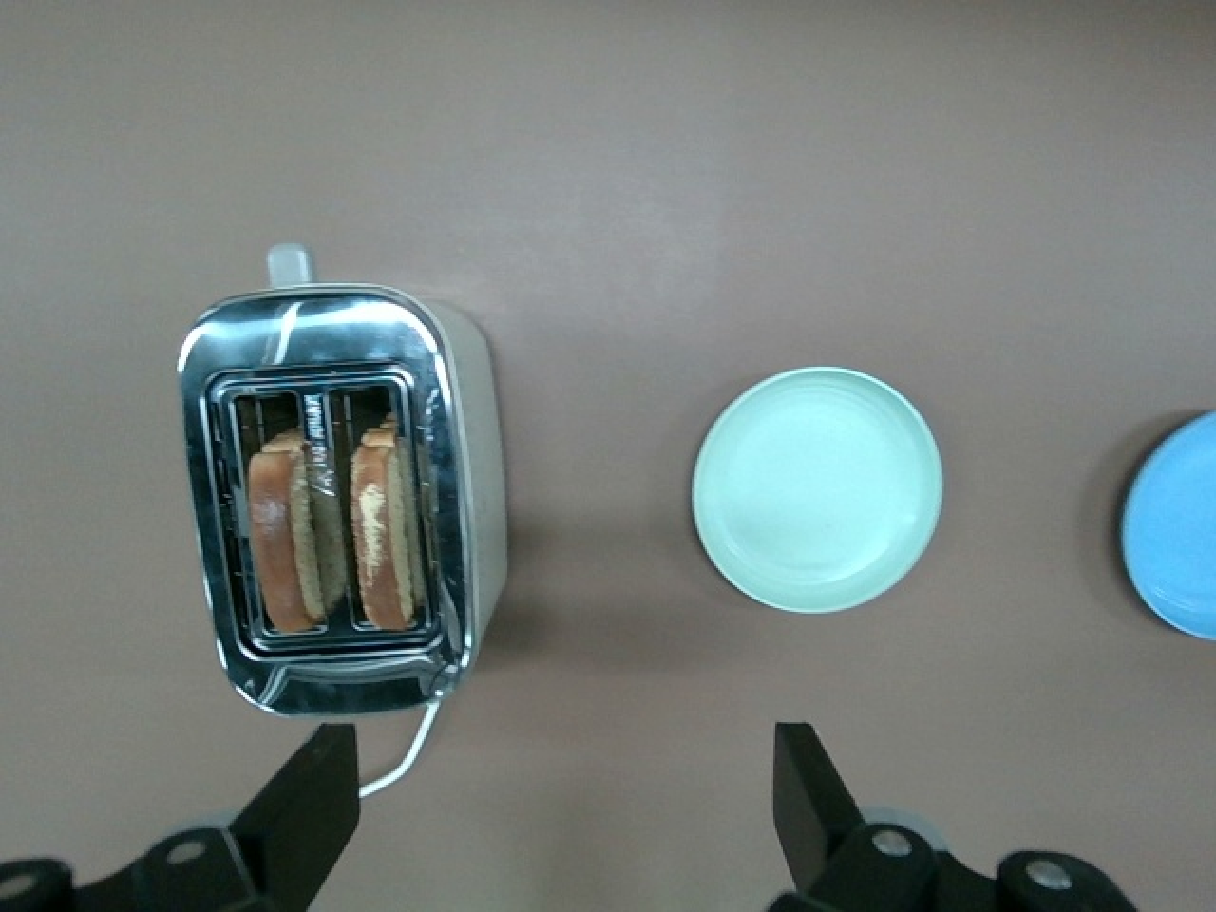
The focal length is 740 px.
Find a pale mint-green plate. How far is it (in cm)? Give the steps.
Position in the image: (817, 479)
Edges: (694, 490), (941, 490)
Apparent size = 941 - 694 = 247 px
Real size ≈ 19.8 cm
Distance = focal length * real size / apparent size = 740 * 19.8 / 247 = 59.3 cm
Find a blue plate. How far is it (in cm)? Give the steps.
Position in the image: (1171, 502)
Edges: (1169, 437), (1169, 622)
Apparent size = 622 - 437 = 185 px
Real size ≈ 15.5 cm
Distance = focal length * real size / apparent size = 740 * 15.5 / 185 = 62.0 cm
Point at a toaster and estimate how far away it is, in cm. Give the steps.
Position in the image: (318, 361)
Edges: (325, 283), (372, 711)
Apparent size = sqrt((372 - 325)^2 + (711 - 283)^2) = 431 px
Real size ≈ 24.6 cm
Distance = focal length * real size / apparent size = 740 * 24.6 / 431 = 42.2 cm
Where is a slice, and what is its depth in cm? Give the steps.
Position in the image: (382, 474)
Edges: (376, 427), (394, 630)
Apparent size = sqrt((394 - 376)^2 + (630 - 427)^2) = 204 px
Real size ≈ 11.0 cm
Distance = focal length * real size / apparent size = 740 * 11.0 / 204 = 39.9 cm
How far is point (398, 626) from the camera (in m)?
0.396
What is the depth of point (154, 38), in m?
0.537
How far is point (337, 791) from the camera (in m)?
0.140
